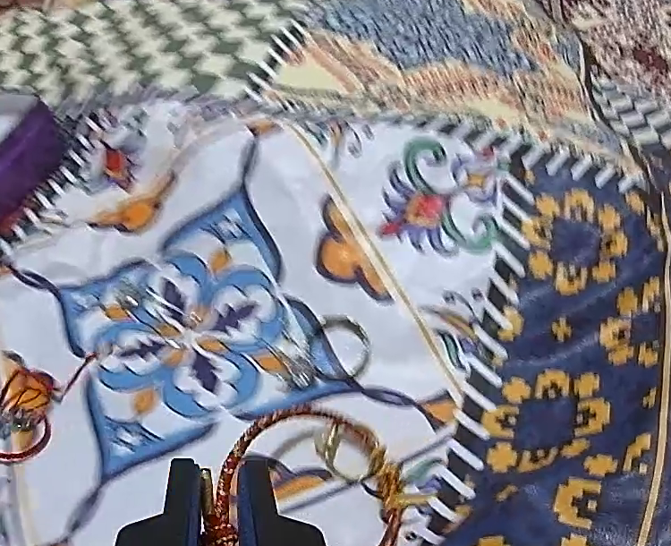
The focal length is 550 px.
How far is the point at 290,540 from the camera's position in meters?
0.086

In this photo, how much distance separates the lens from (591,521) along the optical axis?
0.112m

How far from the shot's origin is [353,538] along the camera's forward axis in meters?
0.143

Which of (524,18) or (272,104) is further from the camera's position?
(524,18)

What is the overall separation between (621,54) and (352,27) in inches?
11.81

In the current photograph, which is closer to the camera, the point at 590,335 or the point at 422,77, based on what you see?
the point at 590,335

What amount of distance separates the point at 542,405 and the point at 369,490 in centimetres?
6.0

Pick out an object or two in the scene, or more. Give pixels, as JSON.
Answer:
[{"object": "silver ring", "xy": [338, 346]}, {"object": "red-and-gold thread bangle", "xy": [298, 458]}]

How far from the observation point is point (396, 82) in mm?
245

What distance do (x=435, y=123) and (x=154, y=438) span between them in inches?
6.03

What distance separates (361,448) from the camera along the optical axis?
0.531 ft

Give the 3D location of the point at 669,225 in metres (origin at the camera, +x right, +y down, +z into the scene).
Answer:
(0.127, -0.021, 0.180)

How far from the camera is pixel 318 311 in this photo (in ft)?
0.622

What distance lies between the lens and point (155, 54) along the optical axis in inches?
10.10

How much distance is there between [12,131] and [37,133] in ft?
0.046

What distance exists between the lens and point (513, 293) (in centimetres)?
18.5

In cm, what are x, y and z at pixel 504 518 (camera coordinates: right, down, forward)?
(4.4, 5.7, 12.1)

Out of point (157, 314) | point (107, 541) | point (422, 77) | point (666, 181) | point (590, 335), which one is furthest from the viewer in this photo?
point (422, 77)
